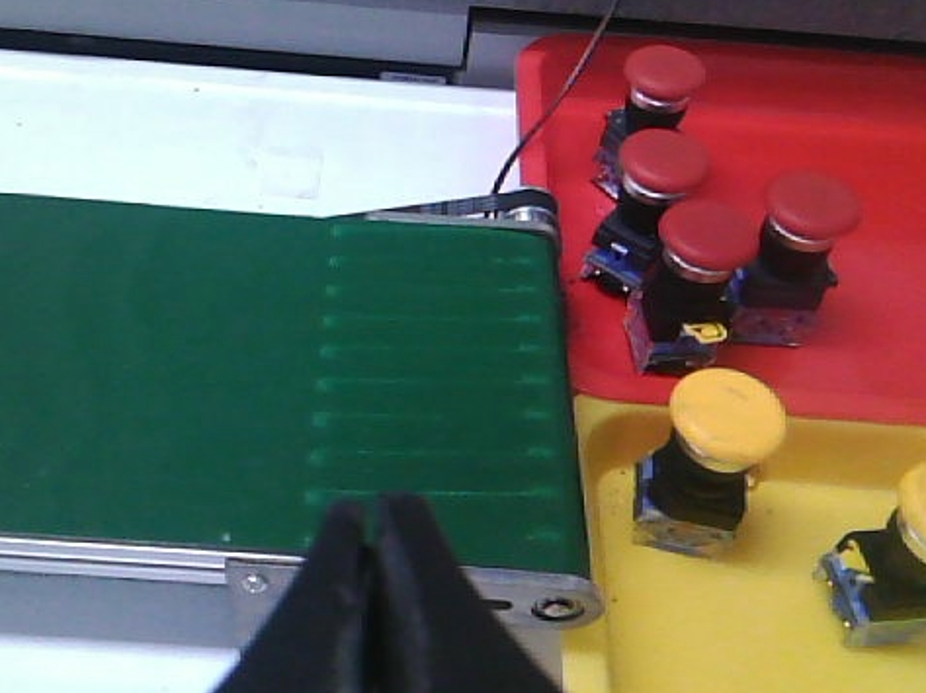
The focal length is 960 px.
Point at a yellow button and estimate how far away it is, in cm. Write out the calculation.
Position in the image: (727, 416)
Edges: (700, 372), (756, 461)
Apparent size = √((756 - 700)² + (461 - 372)²) = 105 px
Physical size ≈ 3.5 cm
Depth = focal length × physical size / apparent size = 960 × 3.5 / 105 = 32.0 cm
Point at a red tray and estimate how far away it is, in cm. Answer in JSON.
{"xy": [901, 352], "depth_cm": 44.6}
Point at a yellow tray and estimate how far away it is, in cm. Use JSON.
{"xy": [717, 666], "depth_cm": 34.5}
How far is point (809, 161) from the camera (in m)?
0.532
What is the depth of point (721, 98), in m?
0.549
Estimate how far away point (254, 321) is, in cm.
35.1
